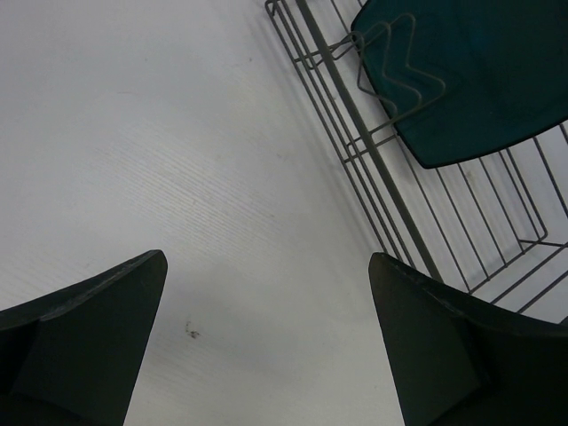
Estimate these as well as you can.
1. Estimate how far from the lens point x=293, y=270 is. Use inches. Leave out the unit.
13.4
2. Estimate how far from the lens point x=153, y=363 is. Use inches. Leave out the unit.
11.8
3. Estimate how far from the lens point x=279, y=69 is. Use inches. Leave out the unit.
13.9
4. Estimate how far from the lens point x=335, y=402 is. Use inches. Leave out the unit.
13.5
5. Estimate how far from the lens point x=564, y=222 is. Use inches. Leave out the unit.
17.5
6. Estimate how far from the lens point x=329, y=378 is. Use inches. Leave out the unit.
13.5
7. Point x=491, y=101 — depth? Use inches. Leave out the unit.
11.2
